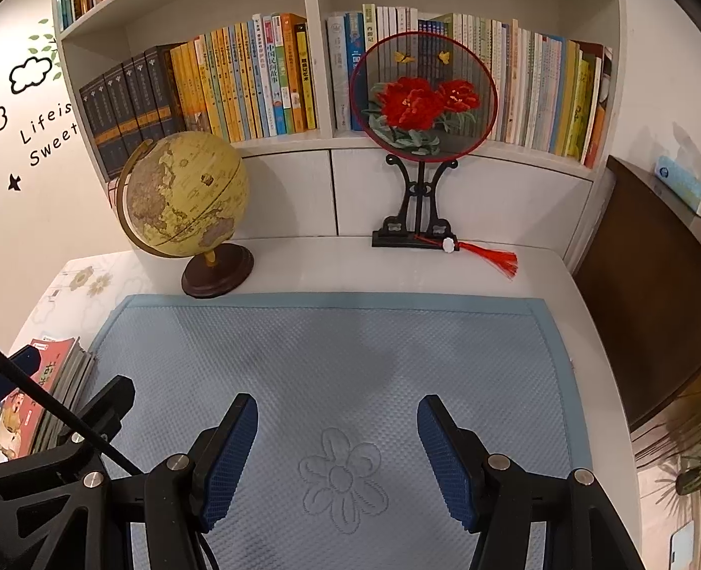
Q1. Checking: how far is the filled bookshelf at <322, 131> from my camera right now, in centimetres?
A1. 43.5 centimetres

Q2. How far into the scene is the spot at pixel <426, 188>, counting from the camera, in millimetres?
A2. 475 millimetres

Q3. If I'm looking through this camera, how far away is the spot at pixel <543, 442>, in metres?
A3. 0.267 metres

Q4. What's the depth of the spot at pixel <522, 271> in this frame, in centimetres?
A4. 48.6 centimetres

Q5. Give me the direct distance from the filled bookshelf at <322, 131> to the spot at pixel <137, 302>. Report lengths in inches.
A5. 16.9 inches

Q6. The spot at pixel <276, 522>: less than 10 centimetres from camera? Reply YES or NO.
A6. NO

